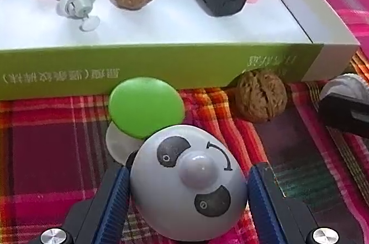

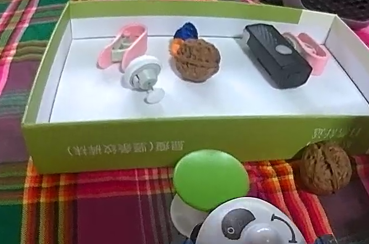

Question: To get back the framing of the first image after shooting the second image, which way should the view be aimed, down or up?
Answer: down

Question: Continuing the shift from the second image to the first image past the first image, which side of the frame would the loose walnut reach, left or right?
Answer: left

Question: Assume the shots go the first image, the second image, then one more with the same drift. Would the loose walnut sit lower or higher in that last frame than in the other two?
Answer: lower

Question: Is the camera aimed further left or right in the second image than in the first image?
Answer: left

